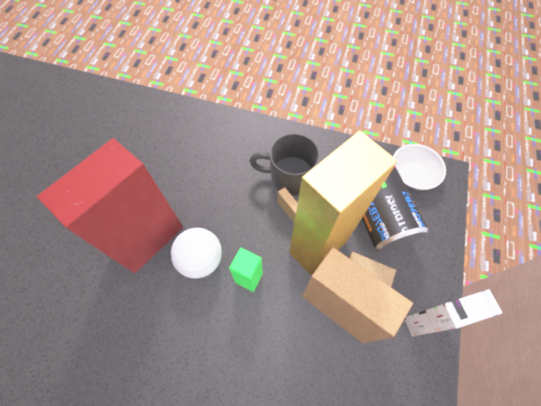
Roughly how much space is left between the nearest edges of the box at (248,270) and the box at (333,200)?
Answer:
4.9 centimetres
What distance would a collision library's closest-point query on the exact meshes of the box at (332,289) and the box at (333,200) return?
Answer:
0.5 centimetres
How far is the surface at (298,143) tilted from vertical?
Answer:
0°
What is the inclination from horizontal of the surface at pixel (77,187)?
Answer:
0°
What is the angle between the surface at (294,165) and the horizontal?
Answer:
0°
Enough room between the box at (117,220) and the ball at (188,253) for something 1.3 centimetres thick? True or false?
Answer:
True
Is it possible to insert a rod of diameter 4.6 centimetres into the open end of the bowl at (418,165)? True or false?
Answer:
True
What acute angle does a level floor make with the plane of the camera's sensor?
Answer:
26°
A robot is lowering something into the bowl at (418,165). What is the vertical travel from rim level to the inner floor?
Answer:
2.0 centimetres
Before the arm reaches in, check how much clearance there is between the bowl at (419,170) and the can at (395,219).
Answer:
1.1 centimetres
